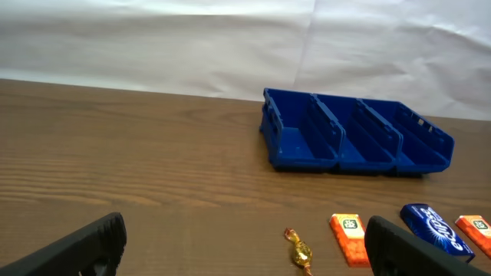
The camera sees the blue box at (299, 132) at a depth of 50 cm.
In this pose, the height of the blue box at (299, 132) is 8 cm.
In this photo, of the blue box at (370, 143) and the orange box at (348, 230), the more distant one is the blue box.
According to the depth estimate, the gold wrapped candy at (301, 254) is 27 cm from the camera.
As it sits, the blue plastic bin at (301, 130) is 8 cm tall.
